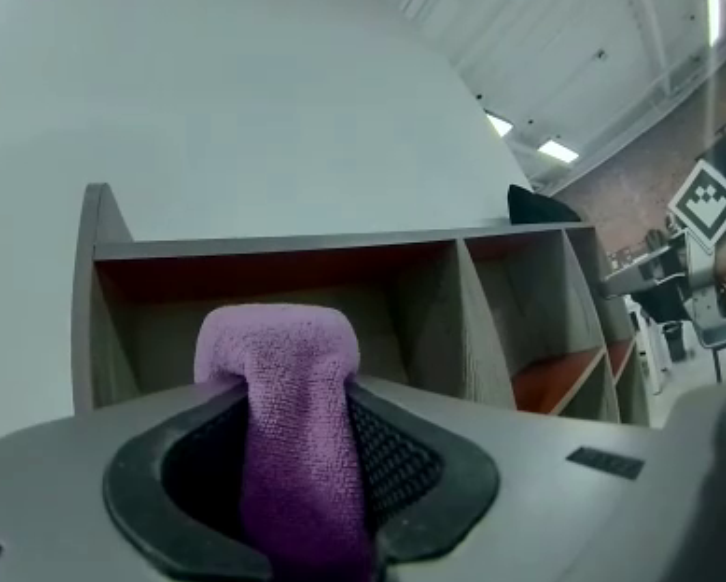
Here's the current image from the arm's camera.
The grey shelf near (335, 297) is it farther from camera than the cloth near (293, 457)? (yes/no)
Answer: yes
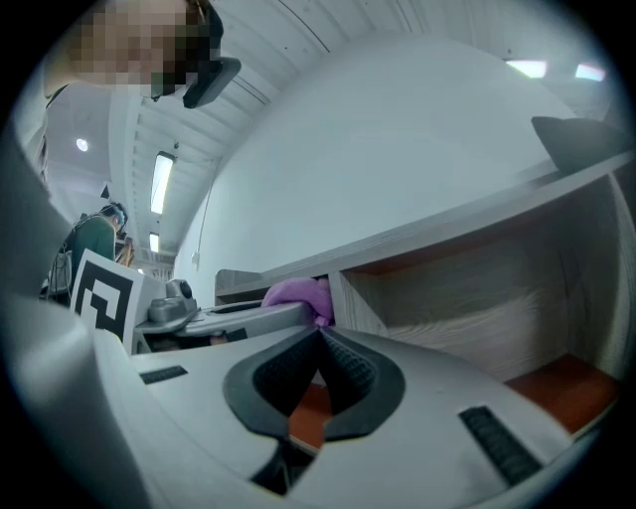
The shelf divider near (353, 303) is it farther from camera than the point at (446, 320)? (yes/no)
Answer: no
